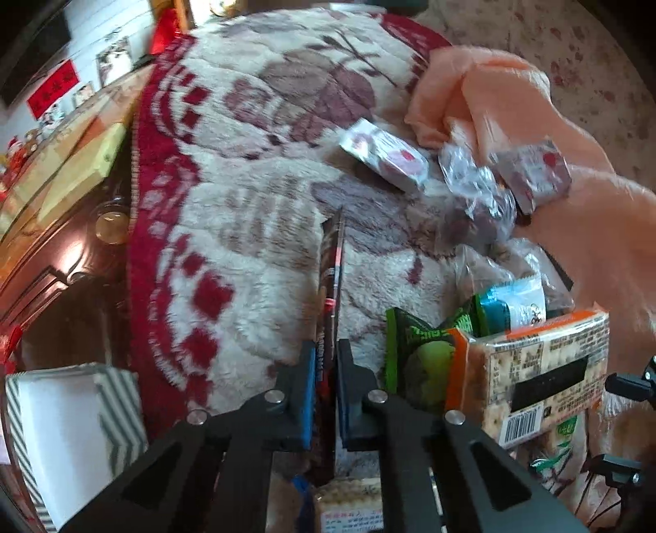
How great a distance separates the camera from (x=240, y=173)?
196 mm

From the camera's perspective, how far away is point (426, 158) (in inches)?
8.62

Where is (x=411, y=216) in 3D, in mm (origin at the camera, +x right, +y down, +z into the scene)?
(67, -51, 180)

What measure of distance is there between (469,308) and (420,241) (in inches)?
2.65

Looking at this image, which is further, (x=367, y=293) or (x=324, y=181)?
(x=324, y=181)

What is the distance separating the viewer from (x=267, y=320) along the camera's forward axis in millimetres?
142

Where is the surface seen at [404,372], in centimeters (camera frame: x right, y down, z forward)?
(4.0, 4.5, 11.5)

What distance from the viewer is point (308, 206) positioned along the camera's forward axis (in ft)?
0.580

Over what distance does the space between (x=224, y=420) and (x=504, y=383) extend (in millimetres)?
104

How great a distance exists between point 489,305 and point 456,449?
0.267 feet

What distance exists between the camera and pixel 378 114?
256 millimetres

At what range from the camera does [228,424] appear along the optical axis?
6.6 centimetres

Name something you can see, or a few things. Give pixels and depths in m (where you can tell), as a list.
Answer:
- floral blanket (246, 205): 0.180 m
- flat packet (333, 279): 0.129 m
- green packet (414, 348): 0.114 m
- striped box (74, 410)
- orange cracker pack (545, 369)

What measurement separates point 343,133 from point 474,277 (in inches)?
8.30

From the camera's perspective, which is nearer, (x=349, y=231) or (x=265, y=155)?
(x=349, y=231)

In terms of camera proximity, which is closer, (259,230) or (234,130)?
(259,230)

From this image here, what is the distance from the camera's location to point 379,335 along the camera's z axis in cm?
13.8

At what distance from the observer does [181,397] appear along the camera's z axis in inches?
5.01
